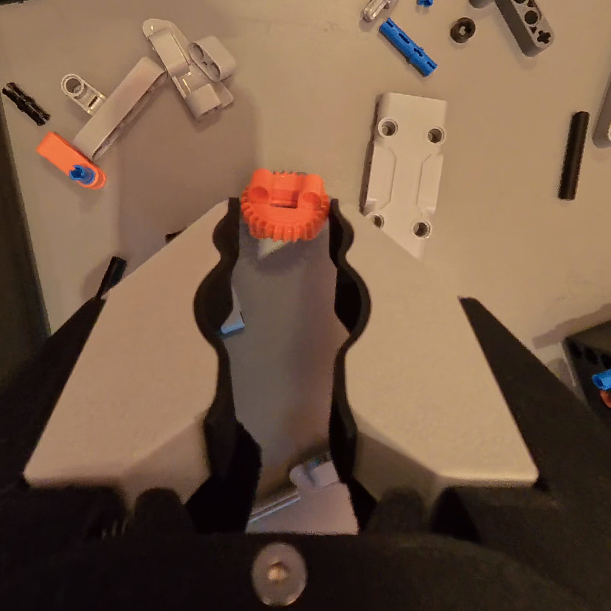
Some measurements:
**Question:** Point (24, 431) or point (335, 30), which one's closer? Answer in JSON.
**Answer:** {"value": "point (24, 431)"}

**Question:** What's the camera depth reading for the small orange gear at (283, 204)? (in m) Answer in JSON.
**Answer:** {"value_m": 0.154}

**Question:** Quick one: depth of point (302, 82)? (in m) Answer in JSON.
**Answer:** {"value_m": 0.157}

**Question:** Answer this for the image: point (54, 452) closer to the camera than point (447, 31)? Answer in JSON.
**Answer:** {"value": true}

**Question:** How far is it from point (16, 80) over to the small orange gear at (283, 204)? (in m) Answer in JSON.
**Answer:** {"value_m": 0.101}

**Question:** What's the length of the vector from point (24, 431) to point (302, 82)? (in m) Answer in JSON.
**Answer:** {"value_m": 0.137}

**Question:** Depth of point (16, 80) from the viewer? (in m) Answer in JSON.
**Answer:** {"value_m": 0.148}

